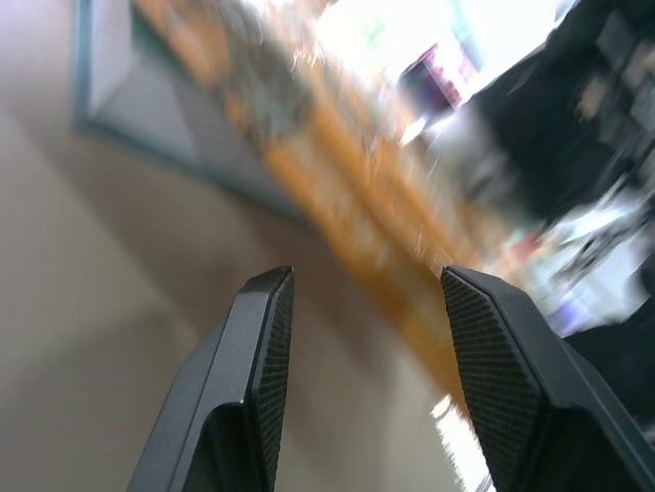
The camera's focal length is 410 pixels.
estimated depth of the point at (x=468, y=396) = 0.085 m
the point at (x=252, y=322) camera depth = 0.073 m
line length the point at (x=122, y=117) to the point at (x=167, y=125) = 0.018 m
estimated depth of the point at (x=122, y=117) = 0.130 m
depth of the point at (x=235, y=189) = 0.159 m
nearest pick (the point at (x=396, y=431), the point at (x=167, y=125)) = The point at (x=167, y=125)
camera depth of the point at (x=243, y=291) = 0.084 m
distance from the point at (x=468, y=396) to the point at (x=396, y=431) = 0.109 m
